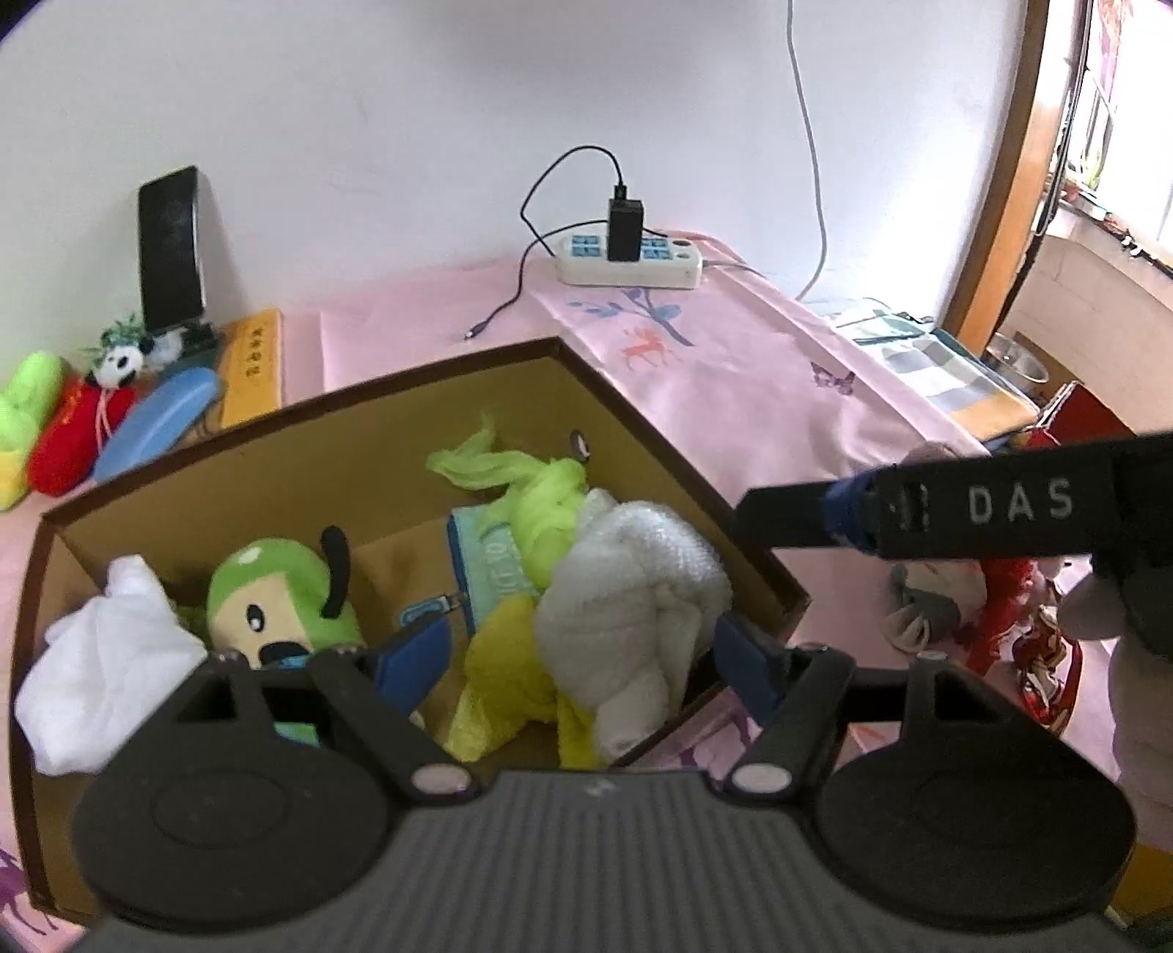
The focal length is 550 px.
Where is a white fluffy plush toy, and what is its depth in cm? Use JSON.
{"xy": [629, 610], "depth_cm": 19.3}
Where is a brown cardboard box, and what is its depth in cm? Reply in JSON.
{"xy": [339, 458], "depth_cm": 26.6}
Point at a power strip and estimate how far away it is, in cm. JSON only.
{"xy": [669, 262], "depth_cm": 57.8}
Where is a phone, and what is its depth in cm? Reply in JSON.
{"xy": [168, 269], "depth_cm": 36.3}
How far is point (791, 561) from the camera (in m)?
0.33
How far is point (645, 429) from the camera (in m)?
0.24
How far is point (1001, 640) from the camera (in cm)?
24.7
